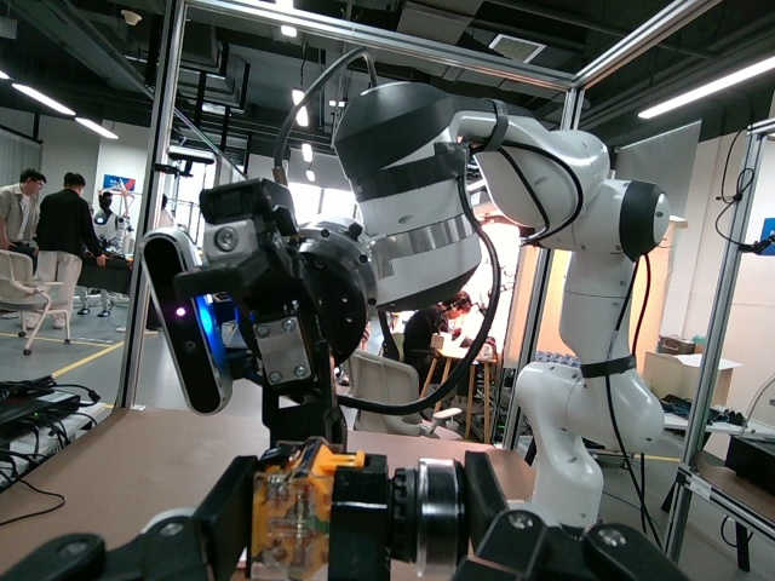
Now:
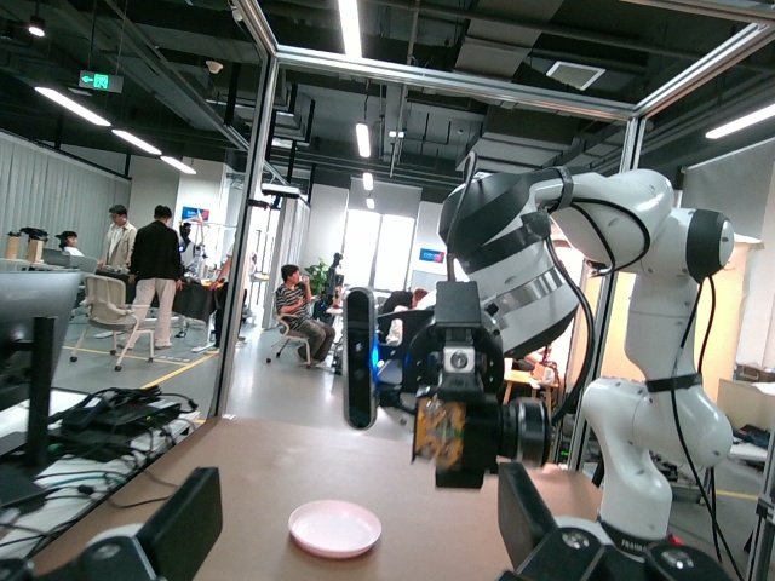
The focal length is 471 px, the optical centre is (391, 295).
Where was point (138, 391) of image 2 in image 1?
[25, 383]
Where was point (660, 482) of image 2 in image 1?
[592, 468]
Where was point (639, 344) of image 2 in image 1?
[575, 326]
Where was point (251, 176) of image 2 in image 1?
[156, 136]
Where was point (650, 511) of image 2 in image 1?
[582, 499]
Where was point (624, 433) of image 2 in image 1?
[557, 420]
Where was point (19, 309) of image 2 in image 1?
out of view
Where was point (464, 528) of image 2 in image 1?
hidden
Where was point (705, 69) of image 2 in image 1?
[641, 40]
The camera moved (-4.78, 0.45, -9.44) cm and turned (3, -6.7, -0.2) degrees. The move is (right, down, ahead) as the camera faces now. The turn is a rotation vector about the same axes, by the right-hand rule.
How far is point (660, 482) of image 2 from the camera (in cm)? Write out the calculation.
In image 1: (592, 468)
Lens distortion: small
With the camera's turn undone = (592, 468) rotated by (-3, 6.7, 0.2) degrees = (666, 509)
Disparity in y = 509 - 482 = 27 px
Pixels from centre = 509 - 295 = 214 px
Depth = (focal length × move down - pixels from centre × move ahead) / disparity = (471 × 0.45 - 214 × (-9.44)) / 27 = (211.95 - (-2020.16)) / 27 = 2232.11 / 27 = 82.7 cm
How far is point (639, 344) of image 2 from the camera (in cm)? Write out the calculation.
In image 1: (575, 326)
Lens distortion: small
With the camera's turn undone = (575, 326) rotated by (-3, 6.7, 0.2) degrees = (643, 354)
Disparity in y = 354 - 344 = 10 px
Pixels from centre = 354 - 295 = 59 px
Depth = (focal length × move down - pixels from centre × move ahead) / disparity = (471 × 0.45 - 59 × (-9.44)) / 10 = (211.95 - (-556.96)) / 10 = 768.91 / 10 = 76.9 cm
